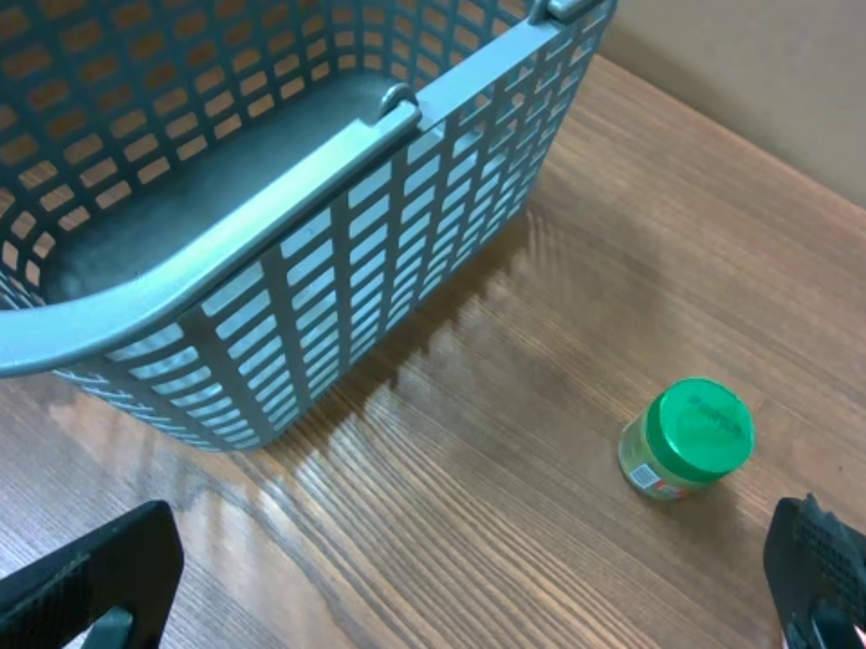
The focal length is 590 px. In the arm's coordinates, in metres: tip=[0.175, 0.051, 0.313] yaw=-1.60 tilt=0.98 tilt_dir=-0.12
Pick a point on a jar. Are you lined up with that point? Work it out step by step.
Jar: at (688, 440)
Where the gripper would land if lowered straight down: (407, 623)
Offset right in the picture ~ 0.169 m
Offset up in the picture ~ 0.104 m
Picture right, in the arm's axes = (cos(yaw), sin(yaw)) = (cos(-1.60), sin(-1.60)) = (-0.029, -1.000)
Picture up, in the arm's axes = (-sin(yaw), cos(yaw)) = (1.000, -0.029)
Move = offset right * picture right + offset up * picture up = 0.169 * (-0.029, -1.000) + 0.104 * (1.000, -0.029) = (0.099, -0.172) m
Target = tip + move = (0.175, 0.051) + (0.099, -0.172) = (0.274, -0.121) m
Distance to move = sqrt(0.099**2 + (-0.172)**2) = 0.198 m
Lined up (within 0.02 m)? 0.198 >= 0.02, so no
